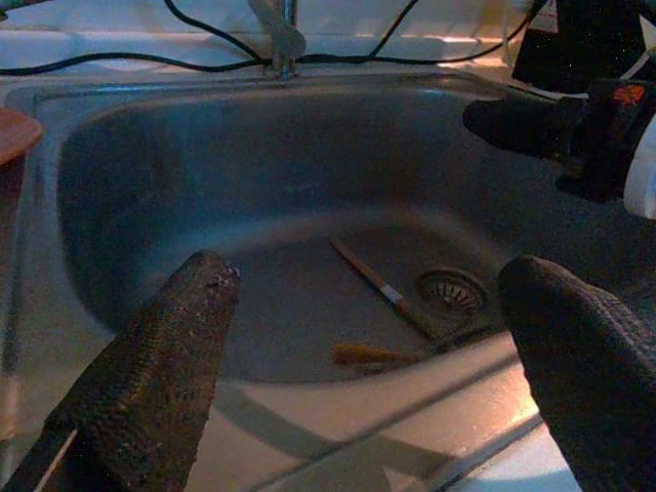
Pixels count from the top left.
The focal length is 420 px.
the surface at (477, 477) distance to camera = 4.9 in.
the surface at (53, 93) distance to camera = 13.5 in.
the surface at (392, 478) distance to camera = 4.7 in.
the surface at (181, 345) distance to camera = 2.8 in.
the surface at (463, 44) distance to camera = 24.4 in.
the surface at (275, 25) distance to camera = 16.0 in.
